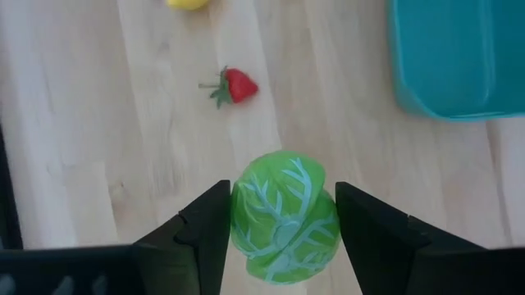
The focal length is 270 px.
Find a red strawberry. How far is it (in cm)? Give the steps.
Pixel: (238, 87)
Endpoints: (220, 74), (239, 102)
Apparent size = √((239 - 220)² + (102 - 74)²) = 34 px
Actual size ≈ 3.0 cm
Distance from the camera = focal length · actual size / apparent size = 270 · 3.0 / 34 = 23.8 cm
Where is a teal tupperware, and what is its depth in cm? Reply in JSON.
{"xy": [458, 37], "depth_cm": 23.6}
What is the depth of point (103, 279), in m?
0.04
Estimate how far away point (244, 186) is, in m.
0.10
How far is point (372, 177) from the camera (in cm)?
25.1
